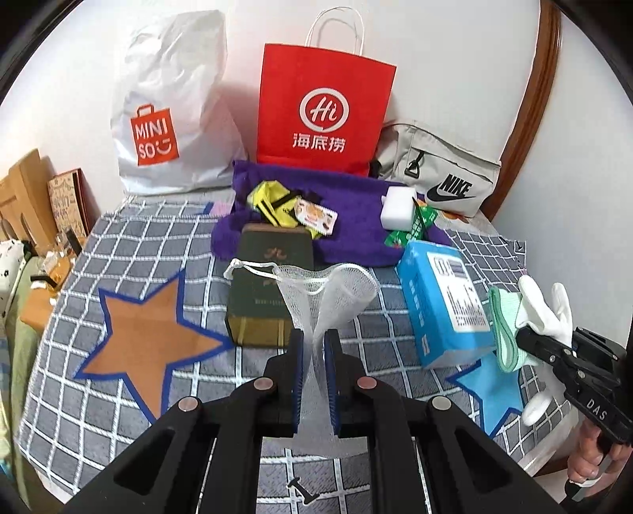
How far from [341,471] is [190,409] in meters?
0.18

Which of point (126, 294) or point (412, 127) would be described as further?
point (412, 127)

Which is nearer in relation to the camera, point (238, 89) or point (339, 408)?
point (339, 408)

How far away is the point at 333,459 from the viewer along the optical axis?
0.17 m

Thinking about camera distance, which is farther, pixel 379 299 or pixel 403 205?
pixel 403 205

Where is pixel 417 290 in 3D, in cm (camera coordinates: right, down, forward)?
(12.6, 1.9, 27.1)

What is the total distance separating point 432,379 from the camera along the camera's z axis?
23.3cm

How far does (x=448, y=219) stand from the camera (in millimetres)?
490

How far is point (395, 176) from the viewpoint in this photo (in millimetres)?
462

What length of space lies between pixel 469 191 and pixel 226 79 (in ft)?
1.95

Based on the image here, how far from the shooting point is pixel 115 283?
0.783ft

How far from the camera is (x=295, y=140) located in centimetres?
39.4

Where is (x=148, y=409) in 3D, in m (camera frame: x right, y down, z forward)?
(-0.154, 0.127, 0.163)

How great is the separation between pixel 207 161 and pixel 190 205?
0.08 m

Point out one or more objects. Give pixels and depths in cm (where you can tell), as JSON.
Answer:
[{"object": "blue tissue pack", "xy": [443, 300], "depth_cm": 23.8}, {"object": "white mesh pouch", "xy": [328, 293]}, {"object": "purple towel", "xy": [351, 233], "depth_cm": 37.1}, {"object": "white Miniso bag", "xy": [174, 114], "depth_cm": 24.9}, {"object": "dark green box", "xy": [268, 293], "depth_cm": 20.4}, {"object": "grey Nike bag", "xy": [439, 178], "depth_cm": 43.8}]

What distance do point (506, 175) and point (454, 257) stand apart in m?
0.57

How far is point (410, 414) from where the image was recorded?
0.07m

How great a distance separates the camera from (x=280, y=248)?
0.24 m
